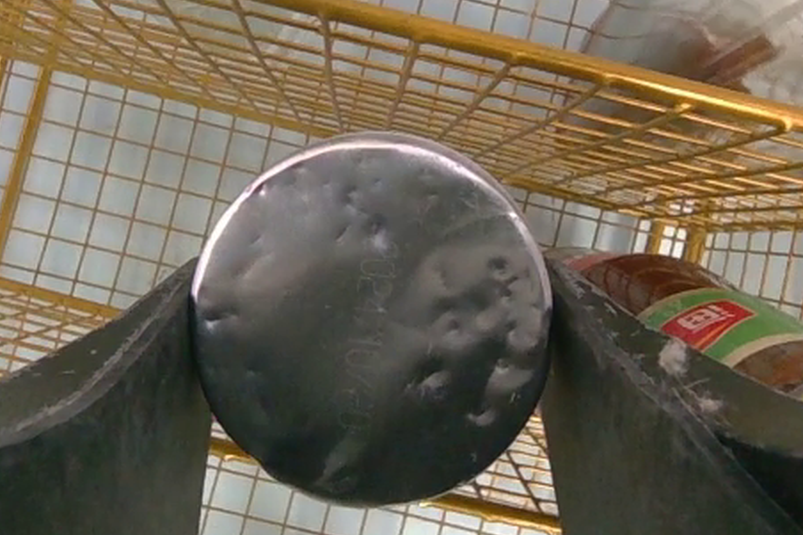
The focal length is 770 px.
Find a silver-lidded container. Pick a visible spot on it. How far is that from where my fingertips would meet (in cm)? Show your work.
Where the fingertips would meet: at (378, 276), depth ~ 14.9 cm
Silver-lidded container: at (372, 292), depth ~ 11.8 cm
Ahead = object depth - fingertip depth = 11.8 - 14.9 = -3.1 cm
Right of the fingertips ~ -0.1 cm
Down from the fingertips ~ -0.1 cm
Total distance = sqrt(ahead**2 + right**2 + down**2) = sqrt((-3.1)**2 + (-0.1)**2 + (-0.1)**2) = 3.1 cm
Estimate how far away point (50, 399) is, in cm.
8.1
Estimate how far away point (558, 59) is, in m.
0.11
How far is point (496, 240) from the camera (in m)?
0.12
